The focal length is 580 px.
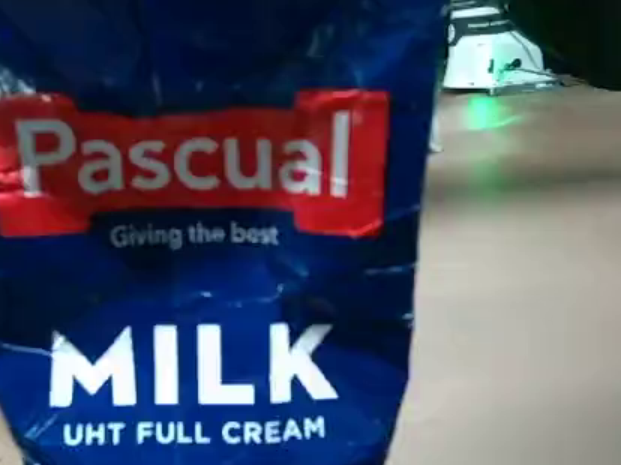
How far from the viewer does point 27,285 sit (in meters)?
0.074

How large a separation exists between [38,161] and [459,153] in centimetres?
76.0

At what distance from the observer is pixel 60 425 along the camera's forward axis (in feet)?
0.250

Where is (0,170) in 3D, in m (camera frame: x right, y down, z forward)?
(-0.039, -0.008, 0.071)

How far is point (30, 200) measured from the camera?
72 mm

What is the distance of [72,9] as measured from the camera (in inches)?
2.70

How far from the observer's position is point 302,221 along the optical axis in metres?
0.077

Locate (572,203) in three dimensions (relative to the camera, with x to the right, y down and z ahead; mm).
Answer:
(250, -27, 586)

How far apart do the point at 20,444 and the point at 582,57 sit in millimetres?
1317

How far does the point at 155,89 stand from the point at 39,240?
25mm

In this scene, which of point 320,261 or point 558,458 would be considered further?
point 558,458

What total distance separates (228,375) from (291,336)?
0.034 feet

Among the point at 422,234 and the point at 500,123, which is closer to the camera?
the point at 422,234

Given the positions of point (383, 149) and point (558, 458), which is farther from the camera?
point (558, 458)

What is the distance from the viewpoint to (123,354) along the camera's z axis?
0.252 ft

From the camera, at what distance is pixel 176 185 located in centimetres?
7.5

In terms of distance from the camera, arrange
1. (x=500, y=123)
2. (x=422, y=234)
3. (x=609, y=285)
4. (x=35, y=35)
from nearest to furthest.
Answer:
(x=35, y=35), (x=609, y=285), (x=422, y=234), (x=500, y=123)

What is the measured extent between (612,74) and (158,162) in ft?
4.066

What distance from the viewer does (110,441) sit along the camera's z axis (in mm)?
77

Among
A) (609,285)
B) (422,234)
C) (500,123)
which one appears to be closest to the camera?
(609,285)

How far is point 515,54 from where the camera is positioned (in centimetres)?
122.9

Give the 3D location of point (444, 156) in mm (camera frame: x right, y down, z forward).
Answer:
(174, -98, 790)

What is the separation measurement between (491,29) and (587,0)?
0.550 feet
